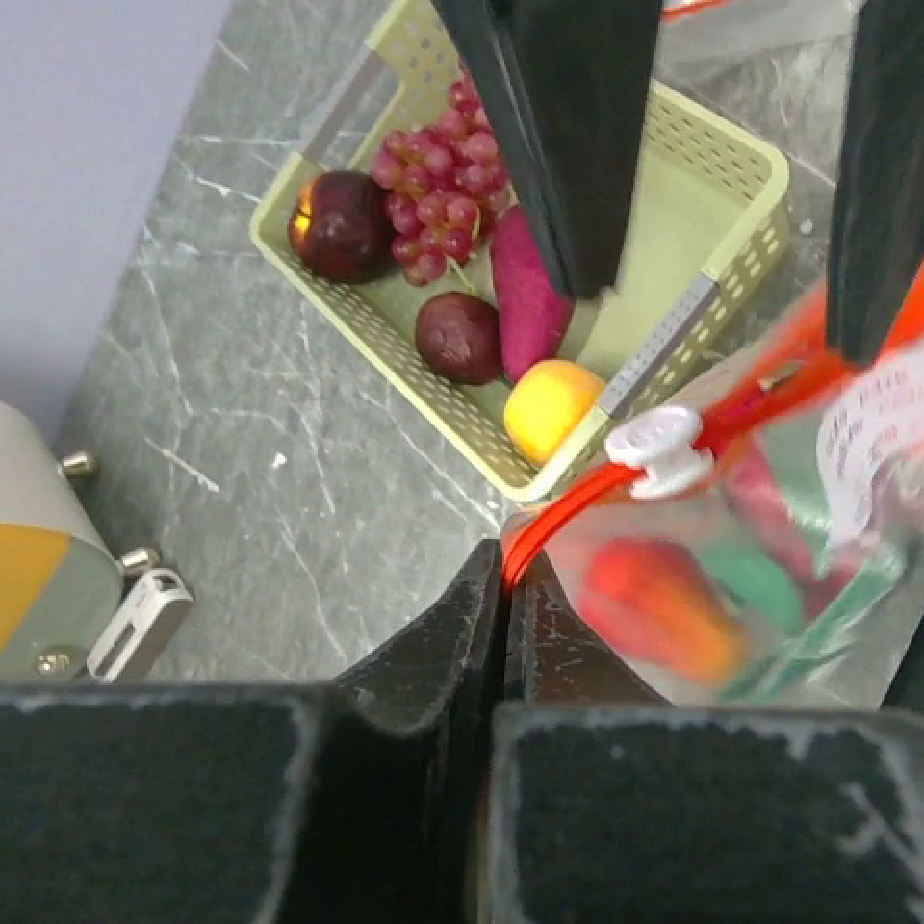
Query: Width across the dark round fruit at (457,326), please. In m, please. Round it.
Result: Around 0.05 meters
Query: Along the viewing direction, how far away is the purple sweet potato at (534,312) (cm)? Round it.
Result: Around 44 centimeters
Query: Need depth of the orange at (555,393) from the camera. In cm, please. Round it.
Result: Around 41 centimeters
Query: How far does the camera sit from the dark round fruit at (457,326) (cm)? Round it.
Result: Around 45 centimeters
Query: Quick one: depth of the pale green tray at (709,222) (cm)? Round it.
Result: Around 44 centimeters
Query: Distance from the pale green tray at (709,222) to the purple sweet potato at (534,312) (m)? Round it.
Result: Around 0.12 meters
